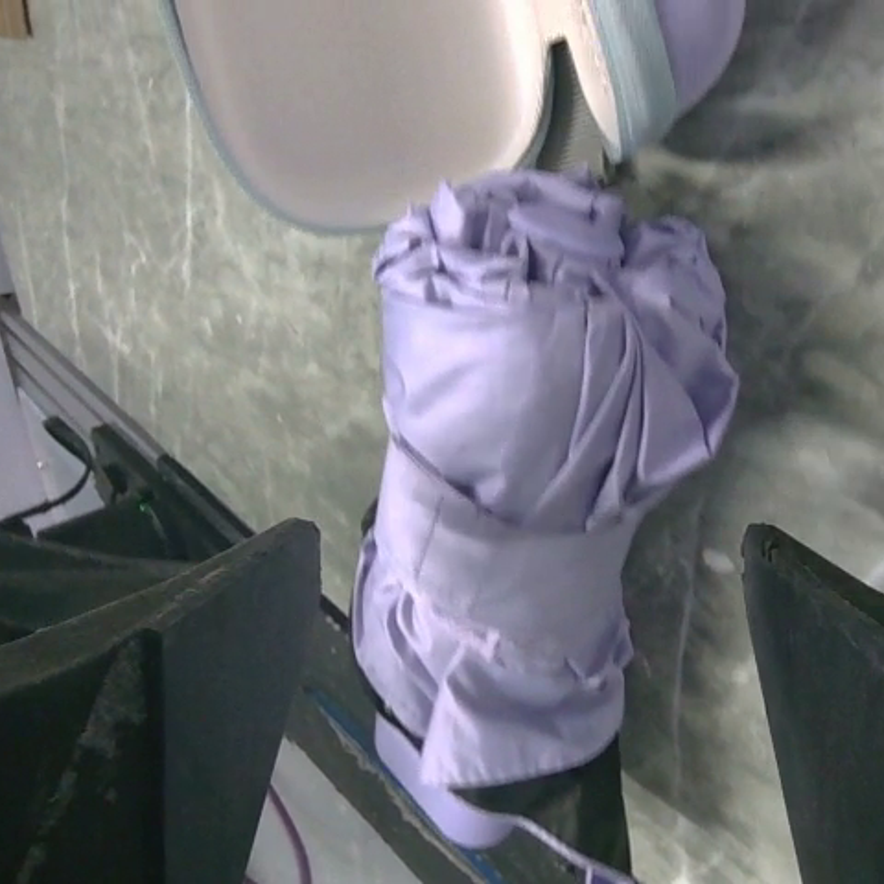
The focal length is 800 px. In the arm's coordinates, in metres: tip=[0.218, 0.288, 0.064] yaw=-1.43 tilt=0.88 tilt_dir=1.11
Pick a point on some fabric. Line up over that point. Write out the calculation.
Fabric: at (558, 376)
Going straight down, the gripper lands at: (545, 530)
Error right in the image ~ 0.004 m
Error up in the image ~ 0.032 m
Image right, in the arm's axes = (cos(yaw), sin(yaw)) = (cos(-1.43), sin(-1.43)) = (0.140, -0.990)
Image up, in the arm's axes = (-sin(yaw), cos(yaw)) = (0.990, 0.140)
Move = error right * image right + error up * image up = 0.004 * (0.140, -0.990) + 0.032 * (0.990, 0.140) = (0.032, 0.001) m
Goal = tip + move = (0.218, 0.288) + (0.032, 0.001) = (0.250, 0.289) m
Distance to move = sqrt(0.032**2 + 0.001**2) = 0.032 m
Already lined up (within 0.02 m)? 0.032 >= 0.02, so no
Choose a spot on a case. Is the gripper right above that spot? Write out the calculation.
Case: at (369, 100)
Going straight down, the gripper lands at: (545, 530)
Error right in the image ~ -0.070 m
Error up in the image ~ 0.075 m
Image right, in the arm's axes = (cos(yaw), sin(yaw)) = (cos(-1.43), sin(-1.43)) = (0.140, -0.990)
Image up, in the arm's axes = (-sin(yaw), cos(yaw)) = (0.990, 0.140)
Move = error right * image right + error up * image up = -0.070 * (0.140, -0.990) + 0.075 * (0.990, 0.140) = (0.064, 0.080) m
Goal = tip + move = (0.218, 0.288) + (0.064, 0.080) = (0.282, 0.368) m
Distance to move = sqrt(0.064**2 + 0.080**2) = 0.102 m
Lined up (within 0.02 m)? 0.102 >= 0.02, so no
